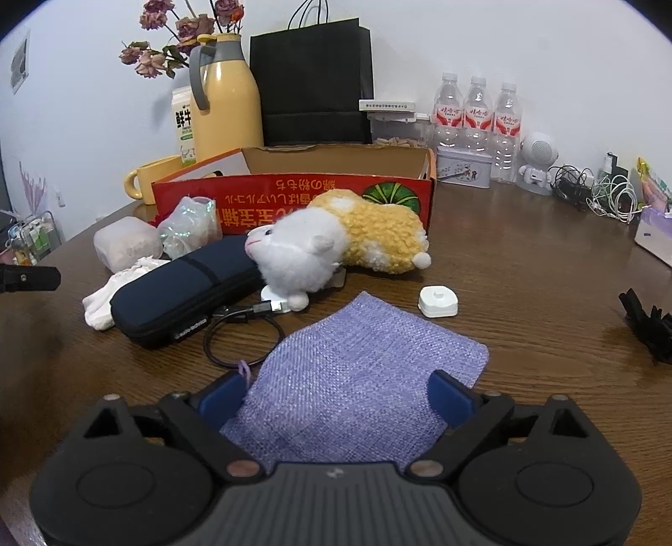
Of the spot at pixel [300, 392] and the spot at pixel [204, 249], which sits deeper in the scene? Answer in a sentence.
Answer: As for the spot at pixel [300, 392] and the spot at pixel [204, 249], the farther away is the spot at pixel [204, 249].
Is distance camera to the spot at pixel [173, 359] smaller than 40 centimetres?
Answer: Yes
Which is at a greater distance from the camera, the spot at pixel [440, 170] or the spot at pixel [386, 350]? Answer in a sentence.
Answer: Looking at the spot at pixel [440, 170] and the spot at pixel [386, 350], the one further back is the spot at pixel [440, 170].
